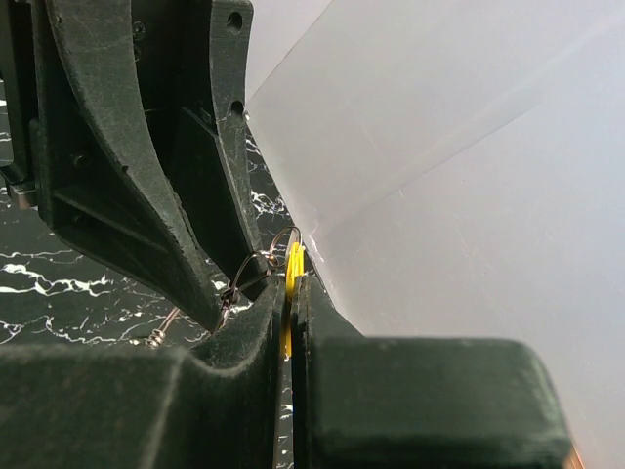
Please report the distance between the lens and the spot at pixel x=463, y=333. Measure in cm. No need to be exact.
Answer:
69
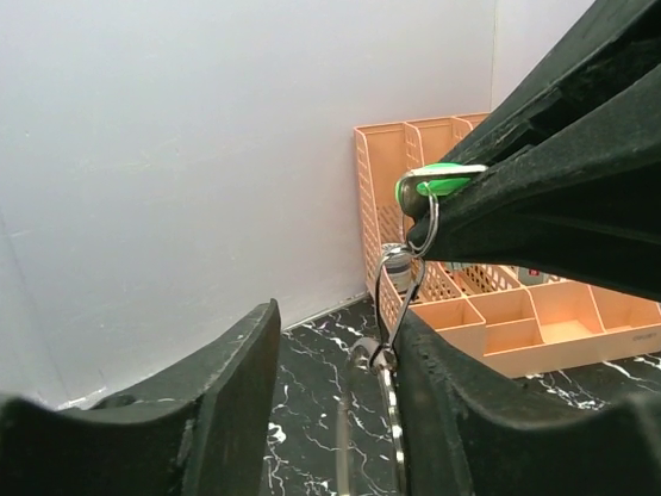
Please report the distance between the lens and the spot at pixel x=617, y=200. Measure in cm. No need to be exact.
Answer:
9
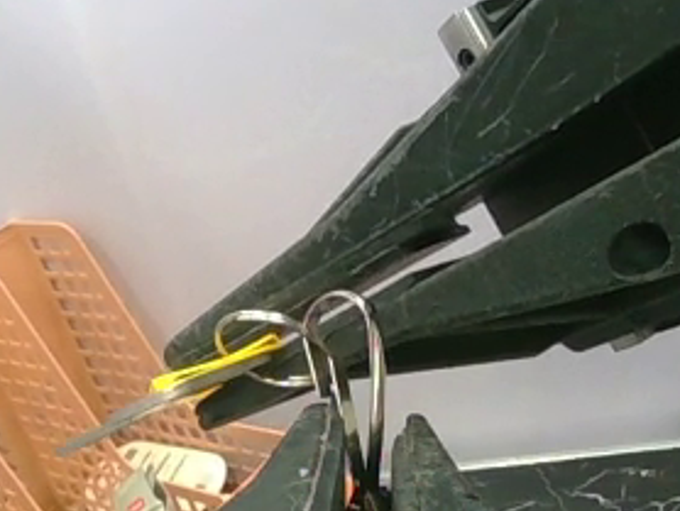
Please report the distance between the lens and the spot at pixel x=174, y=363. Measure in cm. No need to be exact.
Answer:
17
